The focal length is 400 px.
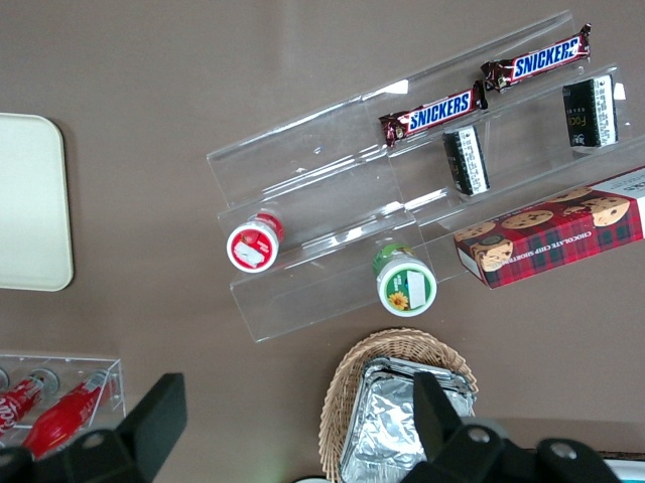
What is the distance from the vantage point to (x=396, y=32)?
20.87 inches

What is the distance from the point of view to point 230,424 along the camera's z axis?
0.660 m

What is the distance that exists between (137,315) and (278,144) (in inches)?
13.51

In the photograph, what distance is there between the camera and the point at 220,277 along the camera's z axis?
23.81 inches

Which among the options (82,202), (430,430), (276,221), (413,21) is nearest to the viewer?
(430,430)

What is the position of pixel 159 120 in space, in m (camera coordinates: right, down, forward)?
(-0.233, -0.163, 0.553)

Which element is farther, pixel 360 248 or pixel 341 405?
pixel 341 405

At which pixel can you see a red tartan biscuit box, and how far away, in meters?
(554, 238), 0.367 meters

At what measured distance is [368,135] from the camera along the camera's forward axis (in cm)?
55.2

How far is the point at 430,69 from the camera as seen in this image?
537 mm

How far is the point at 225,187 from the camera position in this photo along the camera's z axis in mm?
570

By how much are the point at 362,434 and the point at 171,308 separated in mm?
338

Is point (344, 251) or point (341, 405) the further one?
point (341, 405)

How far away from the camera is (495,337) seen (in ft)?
2.054

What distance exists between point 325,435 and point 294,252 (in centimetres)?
28.3

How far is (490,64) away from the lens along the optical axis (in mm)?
485

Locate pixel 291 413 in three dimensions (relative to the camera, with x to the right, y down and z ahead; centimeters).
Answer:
(-6.0, 28.6, 65.5)

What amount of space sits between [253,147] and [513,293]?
0.441 m
